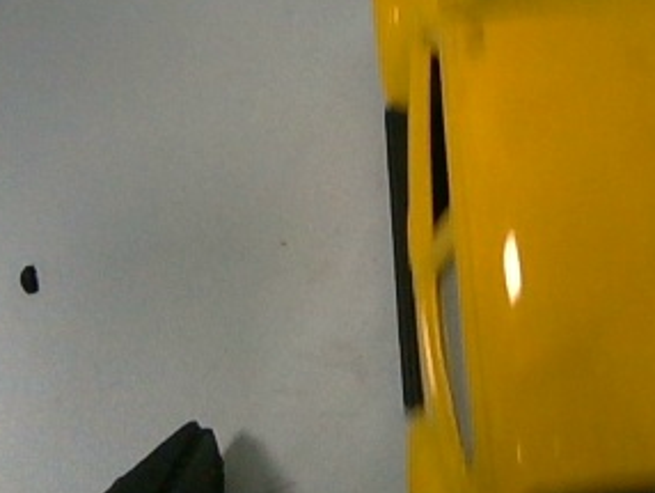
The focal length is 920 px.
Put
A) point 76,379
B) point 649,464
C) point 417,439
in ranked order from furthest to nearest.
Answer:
point 76,379 > point 417,439 > point 649,464

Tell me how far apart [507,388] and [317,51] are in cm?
6.3

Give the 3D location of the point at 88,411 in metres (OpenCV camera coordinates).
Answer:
(-0.027, 0.019, 0.111)

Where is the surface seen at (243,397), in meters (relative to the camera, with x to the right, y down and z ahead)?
(-0.009, 0.018, 0.109)

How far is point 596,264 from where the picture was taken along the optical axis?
0.072m

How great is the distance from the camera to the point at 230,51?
12.2cm

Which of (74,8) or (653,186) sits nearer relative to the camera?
(653,186)

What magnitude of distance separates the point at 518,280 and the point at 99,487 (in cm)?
6.0

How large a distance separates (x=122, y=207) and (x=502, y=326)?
0.060 metres

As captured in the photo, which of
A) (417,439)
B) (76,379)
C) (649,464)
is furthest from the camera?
(76,379)

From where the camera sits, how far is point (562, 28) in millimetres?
80

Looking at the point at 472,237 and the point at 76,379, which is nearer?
the point at 472,237

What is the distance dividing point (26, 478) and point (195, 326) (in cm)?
2.5

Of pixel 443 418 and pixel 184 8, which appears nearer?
pixel 443 418

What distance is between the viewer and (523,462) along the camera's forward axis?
0.233 ft

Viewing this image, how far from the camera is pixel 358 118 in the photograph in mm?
118

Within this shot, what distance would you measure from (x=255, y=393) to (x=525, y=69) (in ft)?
0.168

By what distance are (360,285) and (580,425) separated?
45 mm

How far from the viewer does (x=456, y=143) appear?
0.266 ft

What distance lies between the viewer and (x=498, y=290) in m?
0.074

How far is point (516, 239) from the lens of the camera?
74 mm

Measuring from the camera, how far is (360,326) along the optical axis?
0.360ft

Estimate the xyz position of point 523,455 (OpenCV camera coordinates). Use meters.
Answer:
(0.016, 0.017, 0.071)
